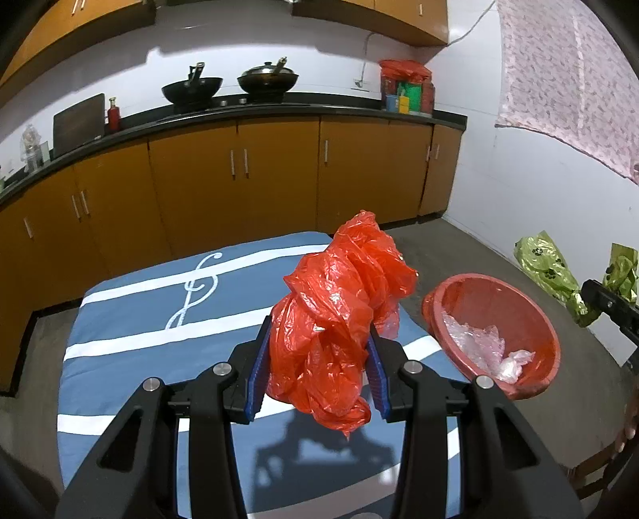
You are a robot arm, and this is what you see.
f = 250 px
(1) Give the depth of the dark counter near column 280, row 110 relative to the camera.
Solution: 87.5 cm
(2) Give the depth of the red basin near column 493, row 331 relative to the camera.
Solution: 39.7 cm
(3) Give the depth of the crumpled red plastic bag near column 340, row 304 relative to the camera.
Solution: 9.8 cm
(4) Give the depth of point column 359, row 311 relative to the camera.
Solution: 9.8 cm
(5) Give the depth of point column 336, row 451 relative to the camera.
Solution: 18.2 cm
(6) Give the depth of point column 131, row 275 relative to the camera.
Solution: 38.0 cm
